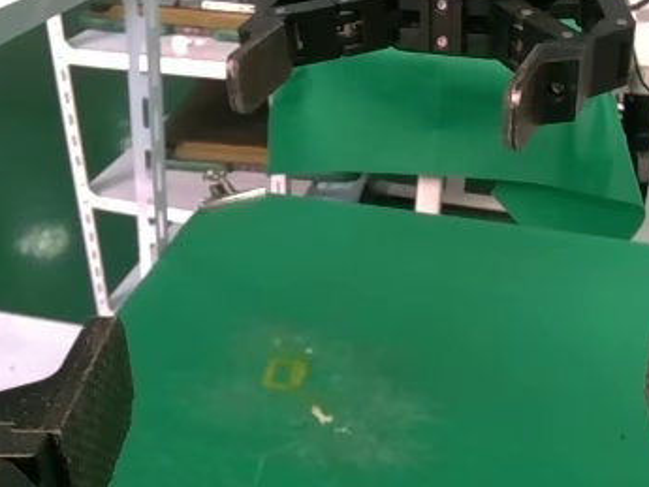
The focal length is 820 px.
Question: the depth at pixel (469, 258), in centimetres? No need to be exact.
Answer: Estimated at 78 centimetres.

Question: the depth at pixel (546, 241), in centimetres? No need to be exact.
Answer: Estimated at 82 centimetres.

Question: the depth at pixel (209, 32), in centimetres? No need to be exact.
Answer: Estimated at 165 centimetres.

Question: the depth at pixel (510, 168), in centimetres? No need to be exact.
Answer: Estimated at 140 centimetres.

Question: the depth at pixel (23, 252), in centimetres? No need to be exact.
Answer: Estimated at 234 centimetres.

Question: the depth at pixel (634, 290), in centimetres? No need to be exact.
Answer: Estimated at 75 centimetres.

